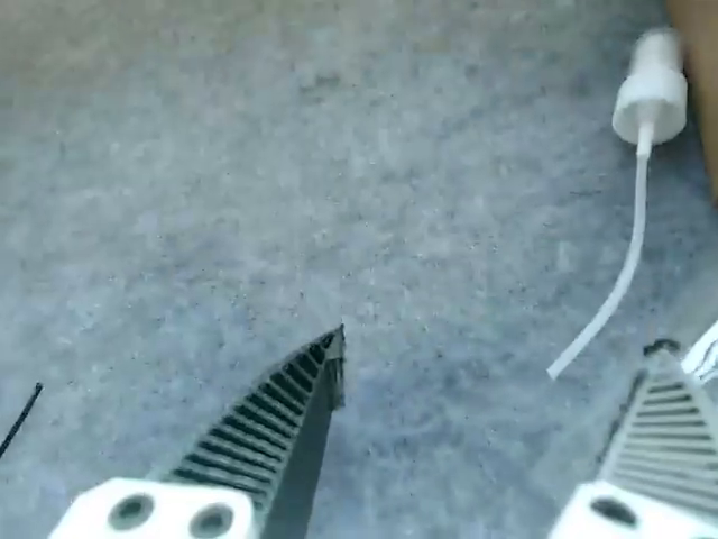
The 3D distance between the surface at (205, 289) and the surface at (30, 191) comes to 0.14 meters.
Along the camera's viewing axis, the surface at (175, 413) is 0.19 meters out.
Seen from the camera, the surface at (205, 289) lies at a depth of 0.21 meters.
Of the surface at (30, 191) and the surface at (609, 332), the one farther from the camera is the surface at (30, 191).
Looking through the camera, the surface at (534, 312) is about 0.17 meters away.
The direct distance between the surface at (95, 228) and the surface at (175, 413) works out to 0.11 meters.
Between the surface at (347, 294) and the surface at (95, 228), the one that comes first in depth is the surface at (347, 294).
